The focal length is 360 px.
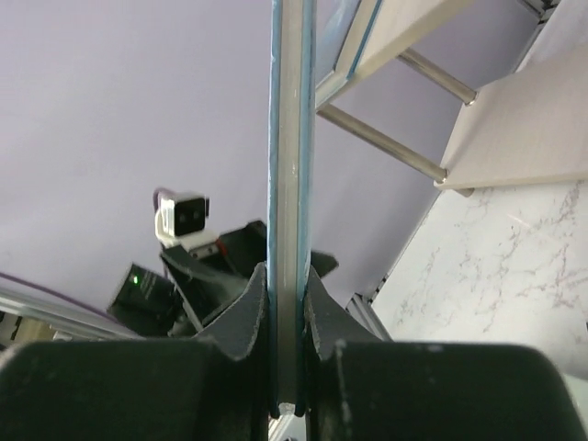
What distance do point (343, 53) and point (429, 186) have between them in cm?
48.1

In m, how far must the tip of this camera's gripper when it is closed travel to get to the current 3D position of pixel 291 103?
0.072

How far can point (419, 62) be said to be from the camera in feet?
2.013

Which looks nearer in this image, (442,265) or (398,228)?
(442,265)

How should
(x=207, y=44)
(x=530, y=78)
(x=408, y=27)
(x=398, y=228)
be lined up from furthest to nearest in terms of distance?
(x=398, y=228) → (x=207, y=44) → (x=530, y=78) → (x=408, y=27)

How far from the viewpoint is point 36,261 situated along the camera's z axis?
29.02 inches

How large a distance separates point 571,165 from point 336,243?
18.85 inches

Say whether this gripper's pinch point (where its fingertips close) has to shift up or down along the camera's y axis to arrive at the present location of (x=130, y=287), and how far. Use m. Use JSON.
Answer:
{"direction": "down", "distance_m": 0.048}

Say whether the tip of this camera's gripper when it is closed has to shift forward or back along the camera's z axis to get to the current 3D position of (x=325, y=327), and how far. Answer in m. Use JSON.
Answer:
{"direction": "back", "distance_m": 0.066}

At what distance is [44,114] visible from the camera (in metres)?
0.638

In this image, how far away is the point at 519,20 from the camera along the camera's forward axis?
2.374 ft

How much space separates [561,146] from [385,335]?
0.446m

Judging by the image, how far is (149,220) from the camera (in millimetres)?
741

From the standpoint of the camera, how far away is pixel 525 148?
0.502 meters

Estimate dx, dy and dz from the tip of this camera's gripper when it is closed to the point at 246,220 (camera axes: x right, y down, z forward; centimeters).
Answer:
(-9.6, -2.2, 62.2)

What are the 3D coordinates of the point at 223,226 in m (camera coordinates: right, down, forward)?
(-0.146, 0.011, 0.768)

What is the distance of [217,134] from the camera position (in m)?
0.698

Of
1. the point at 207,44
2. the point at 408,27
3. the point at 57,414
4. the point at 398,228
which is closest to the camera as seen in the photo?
the point at 57,414

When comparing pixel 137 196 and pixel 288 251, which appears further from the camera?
pixel 137 196

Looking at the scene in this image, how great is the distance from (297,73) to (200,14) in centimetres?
63.4

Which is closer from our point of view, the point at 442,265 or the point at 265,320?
the point at 265,320

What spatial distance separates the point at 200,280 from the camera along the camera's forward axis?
31.6 centimetres

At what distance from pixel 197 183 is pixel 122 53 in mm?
262

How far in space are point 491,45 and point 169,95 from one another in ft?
2.151

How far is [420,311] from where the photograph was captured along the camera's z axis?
657mm

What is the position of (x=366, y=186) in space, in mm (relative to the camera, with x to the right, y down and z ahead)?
(163, -76, 791)

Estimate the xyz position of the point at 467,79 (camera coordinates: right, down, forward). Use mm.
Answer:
(367, -298, 748)
